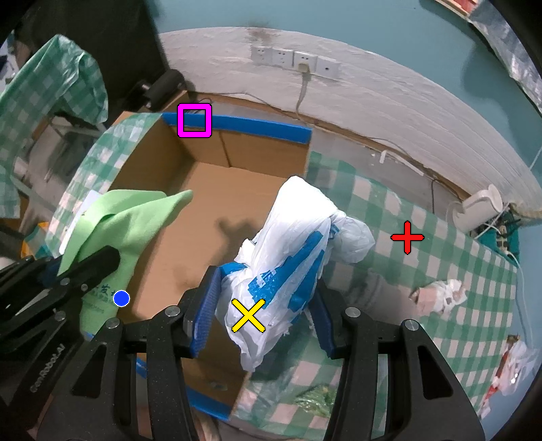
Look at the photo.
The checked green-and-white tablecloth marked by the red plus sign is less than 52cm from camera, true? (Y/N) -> Y.
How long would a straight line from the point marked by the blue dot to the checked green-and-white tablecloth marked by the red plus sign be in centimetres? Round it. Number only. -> 37
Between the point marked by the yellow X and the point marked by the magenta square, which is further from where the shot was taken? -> point marked by the magenta square
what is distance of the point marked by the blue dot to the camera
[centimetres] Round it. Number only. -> 12
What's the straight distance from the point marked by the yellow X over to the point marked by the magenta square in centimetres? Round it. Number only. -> 27
